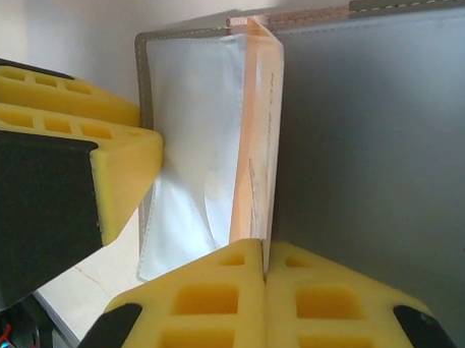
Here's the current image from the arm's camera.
Q1. State whether the open holder located at [396, 179] appears left or right of the gripper.
A1. Right.

Q2. Before approaching the orange card located at [255, 149], how far must I move horizontally and vertically to be lined up?
A2. Left: 0.3 centimeters, then up: 1.3 centimeters.

Q3. The open holder located at [396, 179] — depth?
A3. 9.6 centimeters.

